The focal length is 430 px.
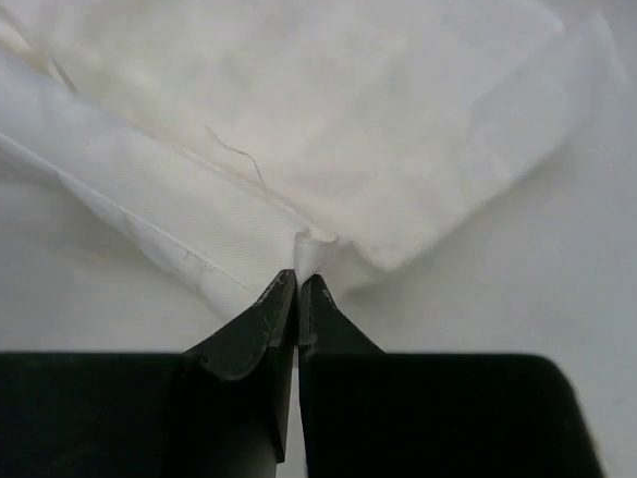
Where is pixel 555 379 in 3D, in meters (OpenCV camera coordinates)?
(0.019, 0.011, 0.034)

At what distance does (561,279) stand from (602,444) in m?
0.142

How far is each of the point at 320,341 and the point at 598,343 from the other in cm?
37.4

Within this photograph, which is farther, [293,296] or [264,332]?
[293,296]

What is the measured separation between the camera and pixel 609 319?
366 mm

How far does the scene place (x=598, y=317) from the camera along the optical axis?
1.202 feet

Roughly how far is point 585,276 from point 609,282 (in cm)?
2.1

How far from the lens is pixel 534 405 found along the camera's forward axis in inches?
1.28

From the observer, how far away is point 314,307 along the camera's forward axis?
111 millimetres

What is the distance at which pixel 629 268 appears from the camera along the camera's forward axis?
368mm

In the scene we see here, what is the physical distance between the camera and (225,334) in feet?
0.300

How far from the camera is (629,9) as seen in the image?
1.294ft

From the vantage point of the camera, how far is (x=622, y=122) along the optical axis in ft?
1.243

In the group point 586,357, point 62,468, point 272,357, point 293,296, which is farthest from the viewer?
point 586,357

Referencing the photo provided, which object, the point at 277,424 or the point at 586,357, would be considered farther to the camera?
the point at 586,357

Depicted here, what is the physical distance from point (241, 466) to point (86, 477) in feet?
0.139

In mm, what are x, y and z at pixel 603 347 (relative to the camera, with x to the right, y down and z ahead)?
(247, 94, 365)

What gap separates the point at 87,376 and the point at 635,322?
0.447 m

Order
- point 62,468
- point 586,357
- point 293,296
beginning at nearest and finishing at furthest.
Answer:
point 62,468
point 293,296
point 586,357

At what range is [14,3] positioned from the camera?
11.99 inches

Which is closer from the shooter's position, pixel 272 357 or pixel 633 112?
pixel 272 357

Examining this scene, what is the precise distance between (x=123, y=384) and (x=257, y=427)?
38mm

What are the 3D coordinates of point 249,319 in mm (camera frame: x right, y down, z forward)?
(-16, 19, 101)
